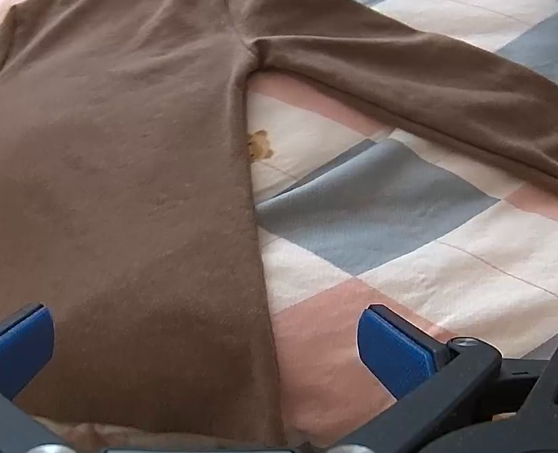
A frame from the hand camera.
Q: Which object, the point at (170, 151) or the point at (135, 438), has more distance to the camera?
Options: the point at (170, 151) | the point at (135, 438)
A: the point at (170, 151)
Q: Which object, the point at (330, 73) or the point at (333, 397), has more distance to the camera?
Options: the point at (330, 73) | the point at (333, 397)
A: the point at (330, 73)
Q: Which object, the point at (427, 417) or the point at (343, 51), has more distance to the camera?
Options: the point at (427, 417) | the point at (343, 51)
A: the point at (343, 51)
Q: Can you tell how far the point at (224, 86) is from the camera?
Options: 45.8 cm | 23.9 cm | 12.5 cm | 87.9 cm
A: 45.8 cm
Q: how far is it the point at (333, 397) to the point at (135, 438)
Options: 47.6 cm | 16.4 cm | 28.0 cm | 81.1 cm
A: 16.4 cm
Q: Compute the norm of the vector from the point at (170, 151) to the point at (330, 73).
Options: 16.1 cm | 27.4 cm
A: 16.1 cm
